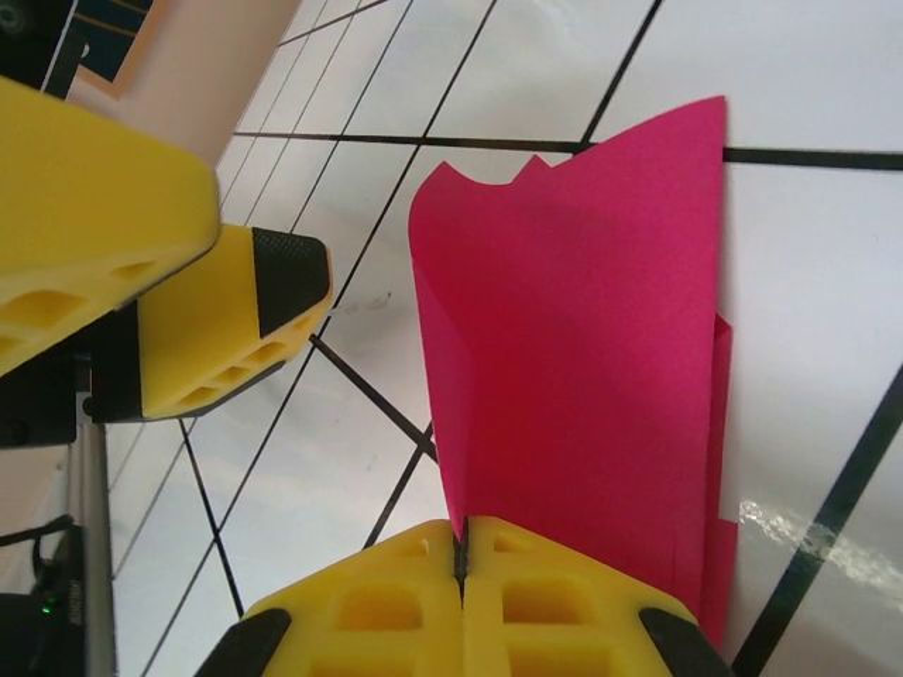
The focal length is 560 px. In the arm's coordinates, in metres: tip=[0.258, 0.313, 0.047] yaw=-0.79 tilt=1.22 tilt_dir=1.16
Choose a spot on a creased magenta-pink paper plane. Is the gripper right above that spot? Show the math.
Creased magenta-pink paper plane: pixel (579, 351)
Spot straight below the gripper: (590, 581)
Offset right in the picture ≈ 0.010 m
Offset up in the picture ≈ 0.050 m
Picture right, in the arm's axes = (cos(yaw), sin(yaw)) = (cos(-0.79), sin(-0.79)) = (0.704, -0.710)
Picture up, in the arm's axes = (-sin(yaw), cos(yaw)) = (0.710, 0.704)
Move = offset right × picture right + offset up × picture up = 0.010 × (0.704, -0.710) + 0.050 × (0.710, 0.704) = (0.043, 0.028) m
Goal = tip + move = (0.258, 0.313) + (0.043, 0.028) = (0.301, 0.341) m
Distance to move = √(0.043² + 0.028²) = 0.051 m
Lined up (within 0.02 m)? 0.051 ≥ 0.02, so no
